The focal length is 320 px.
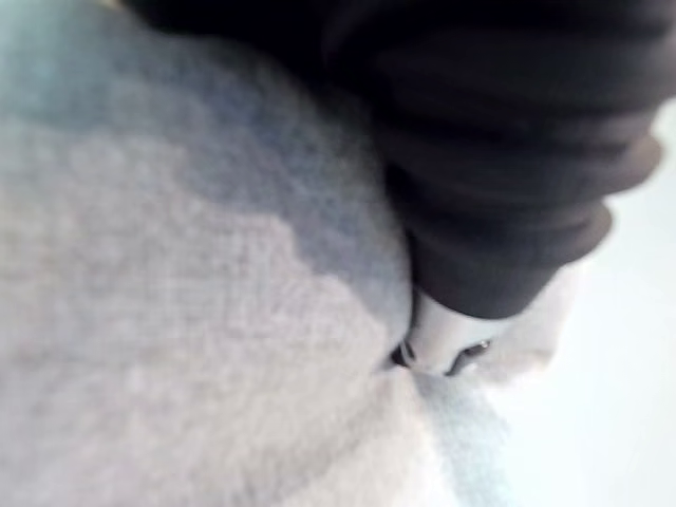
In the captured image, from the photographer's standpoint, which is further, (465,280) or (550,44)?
(465,280)

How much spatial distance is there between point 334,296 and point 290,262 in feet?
0.038

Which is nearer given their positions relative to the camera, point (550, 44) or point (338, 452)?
point (550, 44)

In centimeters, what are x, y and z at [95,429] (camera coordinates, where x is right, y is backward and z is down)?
(-3.7, -4.7, 2.5)

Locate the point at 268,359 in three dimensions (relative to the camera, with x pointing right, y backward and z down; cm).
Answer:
(-1.6, -6.4, 1.9)

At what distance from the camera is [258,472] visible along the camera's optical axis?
6.6cm

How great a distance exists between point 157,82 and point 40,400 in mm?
50

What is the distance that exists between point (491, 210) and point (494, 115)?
0.088ft

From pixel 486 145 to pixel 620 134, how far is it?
28 mm

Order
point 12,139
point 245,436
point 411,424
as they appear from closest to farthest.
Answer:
point 12,139 → point 245,436 → point 411,424

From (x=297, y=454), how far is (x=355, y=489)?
27 millimetres

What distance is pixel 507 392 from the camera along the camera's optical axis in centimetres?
12.6

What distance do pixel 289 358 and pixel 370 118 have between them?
0.184 ft

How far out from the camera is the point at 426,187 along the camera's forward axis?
0.219 ft

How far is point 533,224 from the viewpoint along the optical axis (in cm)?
6.2

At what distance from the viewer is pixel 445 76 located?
72 millimetres

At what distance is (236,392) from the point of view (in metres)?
0.061

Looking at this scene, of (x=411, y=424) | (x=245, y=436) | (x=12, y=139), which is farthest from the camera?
(x=411, y=424)

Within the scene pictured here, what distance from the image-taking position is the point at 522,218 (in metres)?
0.062

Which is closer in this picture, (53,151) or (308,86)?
(53,151)

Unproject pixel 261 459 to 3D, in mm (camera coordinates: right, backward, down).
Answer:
(-18, -67, 41)

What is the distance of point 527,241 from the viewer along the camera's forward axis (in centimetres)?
6.5

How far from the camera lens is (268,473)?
6.8 centimetres
